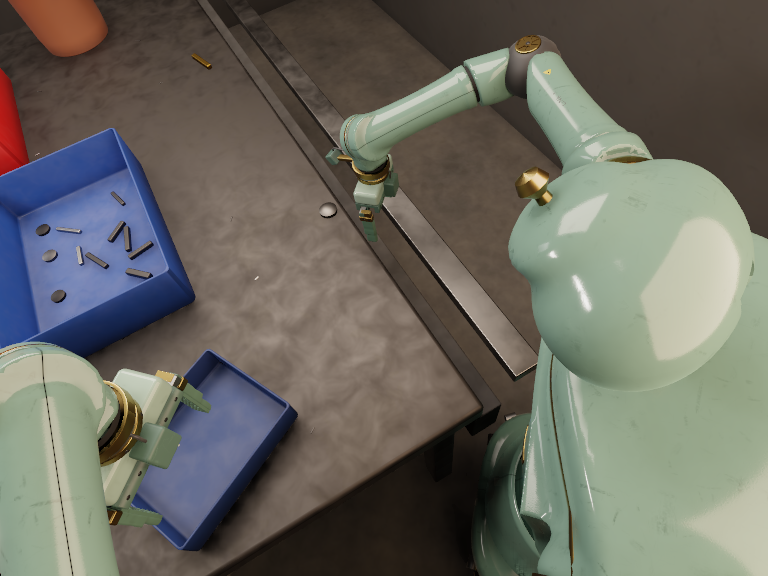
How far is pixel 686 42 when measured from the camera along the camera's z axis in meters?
1.294

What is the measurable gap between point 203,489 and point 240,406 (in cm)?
14.5

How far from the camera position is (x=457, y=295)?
3.145 feet

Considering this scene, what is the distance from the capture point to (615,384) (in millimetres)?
296

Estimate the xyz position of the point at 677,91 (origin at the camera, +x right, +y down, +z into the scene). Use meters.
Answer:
(0.845, -0.566, 1.388)

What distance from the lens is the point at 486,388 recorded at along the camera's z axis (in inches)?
35.16

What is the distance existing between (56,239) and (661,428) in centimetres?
125.5

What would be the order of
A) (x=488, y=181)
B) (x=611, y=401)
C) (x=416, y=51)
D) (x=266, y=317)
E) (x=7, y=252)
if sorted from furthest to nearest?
(x=416, y=51) → (x=488, y=181) → (x=7, y=252) → (x=266, y=317) → (x=611, y=401)

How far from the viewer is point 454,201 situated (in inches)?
79.53

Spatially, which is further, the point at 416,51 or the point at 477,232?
the point at 416,51

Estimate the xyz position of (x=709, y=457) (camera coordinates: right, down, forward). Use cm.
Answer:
(23.6, 12.3, 34.9)

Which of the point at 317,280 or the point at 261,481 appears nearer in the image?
the point at 261,481

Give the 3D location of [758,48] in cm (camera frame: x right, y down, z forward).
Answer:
(89.1, -57.0, 114.7)

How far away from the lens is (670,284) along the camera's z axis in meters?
0.263

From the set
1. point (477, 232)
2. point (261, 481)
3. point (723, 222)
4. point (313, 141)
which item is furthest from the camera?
point (313, 141)

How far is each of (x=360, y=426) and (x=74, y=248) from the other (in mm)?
794

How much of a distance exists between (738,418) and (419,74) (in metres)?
2.420

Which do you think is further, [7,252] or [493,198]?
[493,198]

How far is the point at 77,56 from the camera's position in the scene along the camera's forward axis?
1519 millimetres

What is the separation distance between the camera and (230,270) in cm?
103.2

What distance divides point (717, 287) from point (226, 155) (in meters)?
1.160

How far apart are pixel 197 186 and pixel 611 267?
1.093m

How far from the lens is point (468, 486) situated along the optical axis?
57.40 inches
